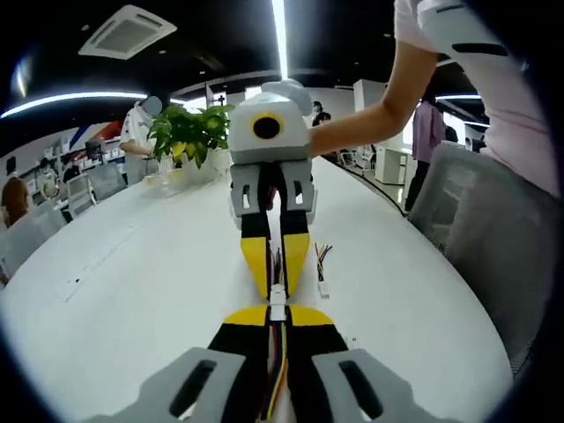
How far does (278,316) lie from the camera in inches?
4.39

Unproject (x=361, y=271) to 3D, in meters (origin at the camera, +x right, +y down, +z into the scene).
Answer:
(0.097, 0.061, 0.199)

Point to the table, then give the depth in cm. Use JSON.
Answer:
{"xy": [132, 264], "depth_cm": 22.0}

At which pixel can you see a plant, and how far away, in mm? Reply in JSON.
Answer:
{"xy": [187, 132], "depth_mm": 524}

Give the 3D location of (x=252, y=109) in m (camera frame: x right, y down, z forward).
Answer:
(-0.023, -0.095, 0.139)

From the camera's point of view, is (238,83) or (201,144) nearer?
(201,144)

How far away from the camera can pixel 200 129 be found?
548 millimetres

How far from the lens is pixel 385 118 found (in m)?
0.28

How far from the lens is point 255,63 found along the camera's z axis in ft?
11.80

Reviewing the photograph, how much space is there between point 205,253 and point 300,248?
6.54 inches

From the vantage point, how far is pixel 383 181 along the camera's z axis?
3399 mm

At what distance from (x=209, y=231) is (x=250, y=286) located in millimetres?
161

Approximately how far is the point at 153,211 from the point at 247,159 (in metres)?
0.40

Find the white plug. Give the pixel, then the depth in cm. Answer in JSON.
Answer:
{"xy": [278, 310], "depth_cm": 11.7}

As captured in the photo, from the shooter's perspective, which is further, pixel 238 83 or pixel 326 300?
pixel 238 83

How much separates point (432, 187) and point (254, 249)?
1.110ft

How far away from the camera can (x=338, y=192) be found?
1.530 ft

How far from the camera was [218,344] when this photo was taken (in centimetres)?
6.2

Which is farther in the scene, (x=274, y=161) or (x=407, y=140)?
(x=407, y=140)

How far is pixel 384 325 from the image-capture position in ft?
0.42
